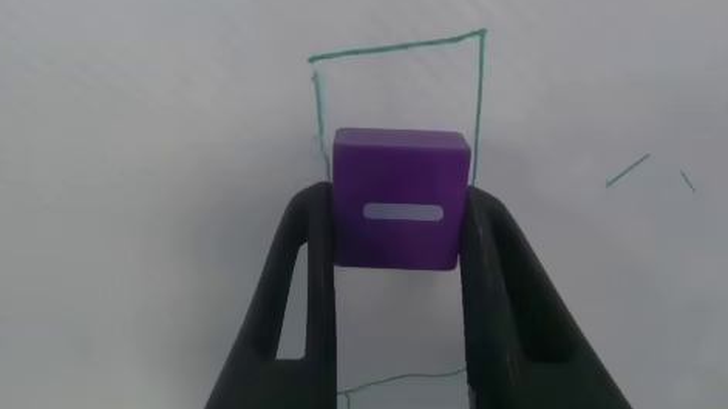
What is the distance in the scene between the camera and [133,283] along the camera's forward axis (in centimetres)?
15.8

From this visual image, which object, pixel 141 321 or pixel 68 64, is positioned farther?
pixel 141 321

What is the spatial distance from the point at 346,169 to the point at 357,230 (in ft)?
0.049

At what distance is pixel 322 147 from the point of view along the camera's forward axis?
0.469ft

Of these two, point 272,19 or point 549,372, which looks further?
point 272,19

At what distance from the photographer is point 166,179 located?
0.145 m

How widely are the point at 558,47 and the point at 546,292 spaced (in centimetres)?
7.6

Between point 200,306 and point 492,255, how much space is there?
106 mm

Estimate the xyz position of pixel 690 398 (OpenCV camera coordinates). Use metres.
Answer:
(0.121, 0.072, 0.184)

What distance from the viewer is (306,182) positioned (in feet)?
0.482

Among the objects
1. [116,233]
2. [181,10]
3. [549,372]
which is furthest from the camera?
[116,233]

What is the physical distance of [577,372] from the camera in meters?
0.074

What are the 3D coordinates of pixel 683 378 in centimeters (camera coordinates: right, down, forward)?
(11.6, 6.3, 18.0)

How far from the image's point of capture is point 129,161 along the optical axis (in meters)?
0.143

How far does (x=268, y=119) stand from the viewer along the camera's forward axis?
5.50 inches

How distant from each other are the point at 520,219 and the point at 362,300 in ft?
0.183

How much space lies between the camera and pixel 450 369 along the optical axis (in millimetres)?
175

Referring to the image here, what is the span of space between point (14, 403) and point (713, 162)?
246 millimetres

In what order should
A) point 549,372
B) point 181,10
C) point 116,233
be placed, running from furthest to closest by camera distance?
point 116,233 → point 181,10 → point 549,372

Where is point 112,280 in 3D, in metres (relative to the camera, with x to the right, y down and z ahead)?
(-0.081, 0.024, 0.158)

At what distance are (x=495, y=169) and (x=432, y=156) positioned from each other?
48 millimetres

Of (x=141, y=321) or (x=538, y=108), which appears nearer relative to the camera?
(x=538, y=108)

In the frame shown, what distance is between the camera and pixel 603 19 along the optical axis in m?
0.132
